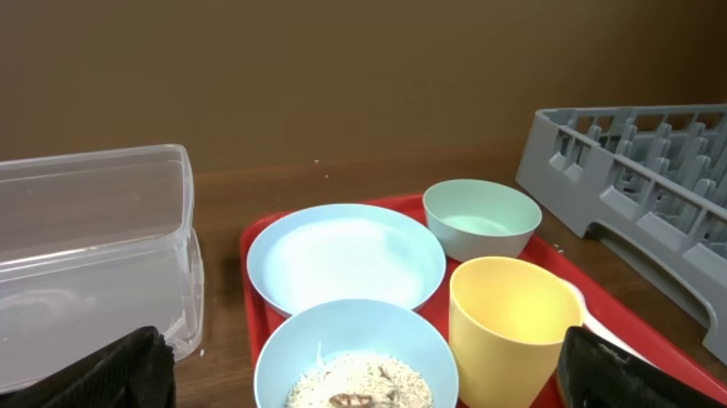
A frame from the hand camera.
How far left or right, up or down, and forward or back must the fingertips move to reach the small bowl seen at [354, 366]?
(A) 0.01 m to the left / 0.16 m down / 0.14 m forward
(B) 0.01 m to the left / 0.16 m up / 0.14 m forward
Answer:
(A)
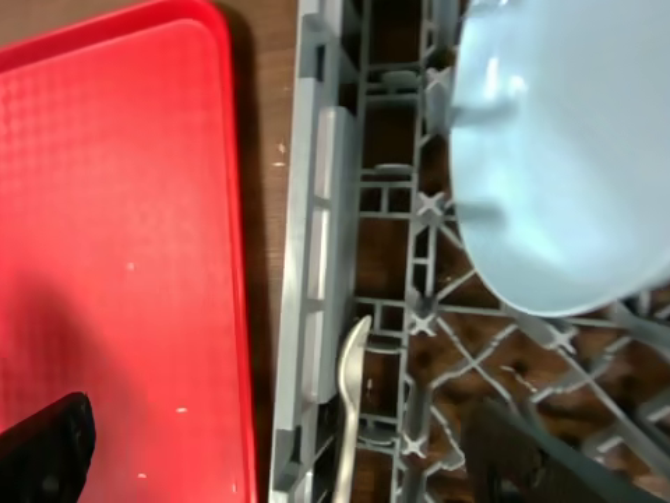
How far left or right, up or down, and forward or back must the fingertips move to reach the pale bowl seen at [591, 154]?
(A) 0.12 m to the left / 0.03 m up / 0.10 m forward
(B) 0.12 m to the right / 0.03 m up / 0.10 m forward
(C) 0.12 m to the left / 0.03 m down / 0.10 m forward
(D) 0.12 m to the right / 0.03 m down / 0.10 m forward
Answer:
(B)
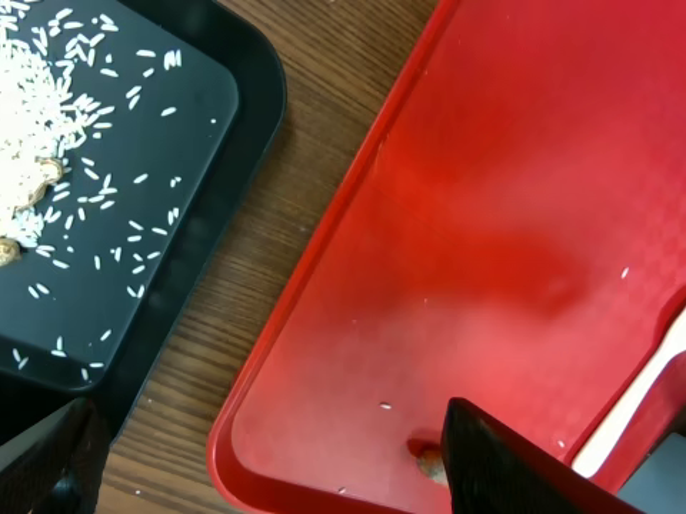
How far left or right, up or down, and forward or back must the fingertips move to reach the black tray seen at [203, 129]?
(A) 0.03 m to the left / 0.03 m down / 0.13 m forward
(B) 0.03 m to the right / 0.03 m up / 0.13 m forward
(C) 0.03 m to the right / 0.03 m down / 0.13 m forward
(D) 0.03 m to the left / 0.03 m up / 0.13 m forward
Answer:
(D)
